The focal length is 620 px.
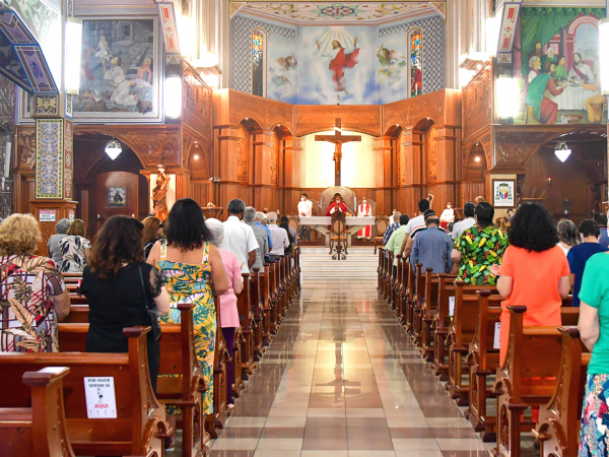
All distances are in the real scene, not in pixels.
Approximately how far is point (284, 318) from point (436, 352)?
12.8ft

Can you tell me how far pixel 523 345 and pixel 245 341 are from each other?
326cm

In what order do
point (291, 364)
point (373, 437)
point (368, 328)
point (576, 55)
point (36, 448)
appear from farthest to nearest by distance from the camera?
point (576, 55) → point (368, 328) → point (291, 364) → point (373, 437) → point (36, 448)

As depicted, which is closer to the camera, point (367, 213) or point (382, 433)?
point (382, 433)

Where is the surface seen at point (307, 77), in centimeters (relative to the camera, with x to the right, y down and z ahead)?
(10, -566, 2331)

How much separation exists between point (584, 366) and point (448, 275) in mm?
3568

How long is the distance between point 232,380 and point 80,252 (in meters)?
2.23

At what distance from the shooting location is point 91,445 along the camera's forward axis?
2.99 meters

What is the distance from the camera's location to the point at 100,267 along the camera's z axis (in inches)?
127

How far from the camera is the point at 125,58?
55.5ft

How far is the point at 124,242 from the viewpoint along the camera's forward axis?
10.6 ft

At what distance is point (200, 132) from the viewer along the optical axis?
18.7 metres

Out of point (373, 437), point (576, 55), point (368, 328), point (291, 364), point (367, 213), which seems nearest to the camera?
point (373, 437)

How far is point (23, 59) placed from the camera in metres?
10.1

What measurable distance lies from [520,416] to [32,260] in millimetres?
3010

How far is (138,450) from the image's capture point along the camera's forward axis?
9.42ft

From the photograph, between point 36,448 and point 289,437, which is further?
point 289,437

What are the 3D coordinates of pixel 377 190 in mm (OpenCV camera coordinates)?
(2758, -1445, 23441)

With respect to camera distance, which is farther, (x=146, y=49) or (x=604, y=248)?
(x=146, y=49)

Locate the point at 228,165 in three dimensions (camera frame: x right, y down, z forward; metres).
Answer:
(-2.43, -2.04, 20.06)

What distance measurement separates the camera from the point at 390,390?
579cm

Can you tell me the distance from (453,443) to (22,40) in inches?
349

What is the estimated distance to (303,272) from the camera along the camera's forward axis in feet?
53.2
